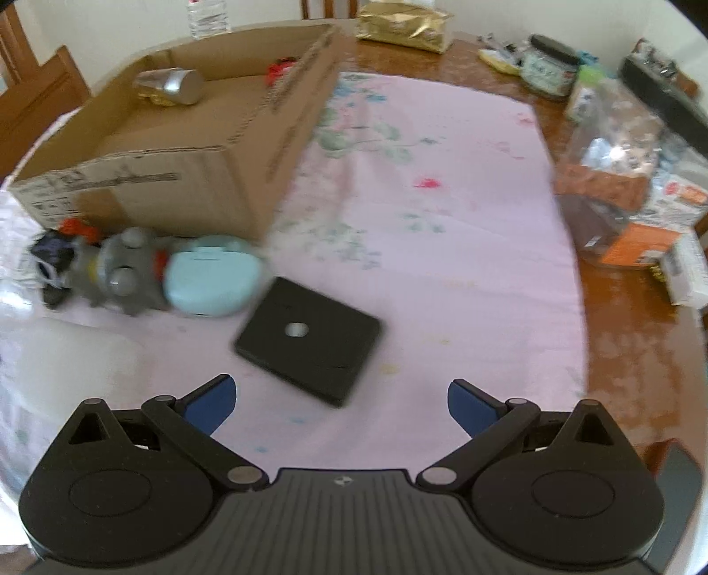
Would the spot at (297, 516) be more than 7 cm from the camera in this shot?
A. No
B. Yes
A. No

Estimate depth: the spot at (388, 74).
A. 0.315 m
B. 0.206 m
A. 0.315 m

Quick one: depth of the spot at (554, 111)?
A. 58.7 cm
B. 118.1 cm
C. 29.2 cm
C. 29.2 cm

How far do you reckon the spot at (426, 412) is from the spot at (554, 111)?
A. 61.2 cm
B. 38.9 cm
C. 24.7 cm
B. 38.9 cm

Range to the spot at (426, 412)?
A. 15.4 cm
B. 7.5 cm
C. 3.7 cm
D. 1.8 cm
A. 15.4 cm

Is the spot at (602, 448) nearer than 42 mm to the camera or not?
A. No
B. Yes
A. No

